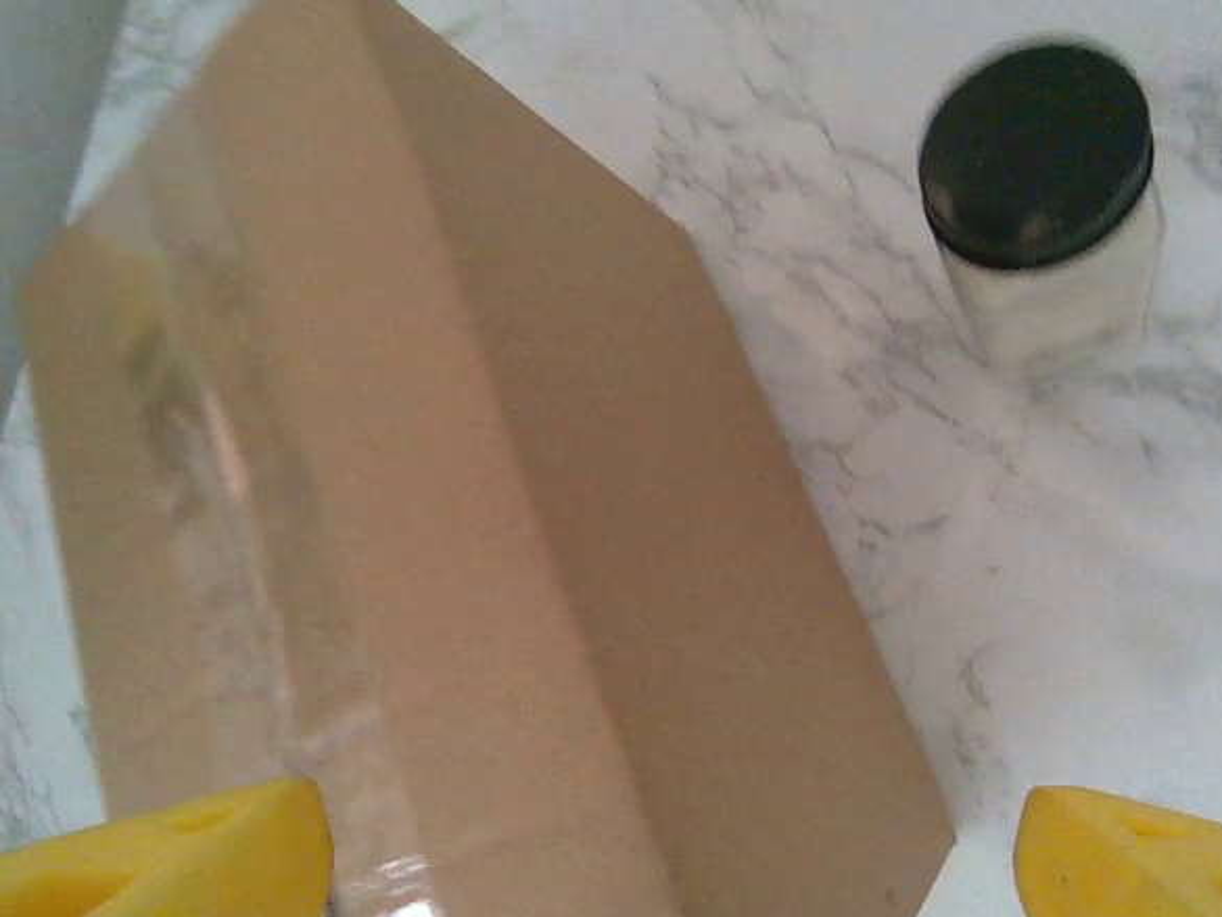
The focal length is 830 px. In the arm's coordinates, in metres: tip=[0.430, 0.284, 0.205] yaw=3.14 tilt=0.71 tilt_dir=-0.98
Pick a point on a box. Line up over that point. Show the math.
Box: pixel (439, 523)
Going straight down, the gripper lands at: (932, 698)
Gap right in the picture ≈ -0.054 m
Gap up in the picture ≈ 0.039 m
Picture right, in the arm's axes = (cos(yaw), sin(yaw)) = (cos(3.14), sin(3.14)) = (-1.000, 0.002)
Picture up, in the arm's axes = (-sin(yaw), cos(yaw)) = (-0.002, -1.000)
Move = gap right × picture right + gap up × picture up = -0.054 × (-1.000, 0.002) + 0.039 × (-0.002, -1.000) = (0.054, -0.039) m
Goal = tip + move = (0.430, 0.284) + (0.054, -0.039) = (0.484, 0.245) m
Distance to move = √(0.054² + (-0.039)²) = 0.067 m
Lined up to begin with (within 0.02 m)? 0.067 ≥ 0.02, so no
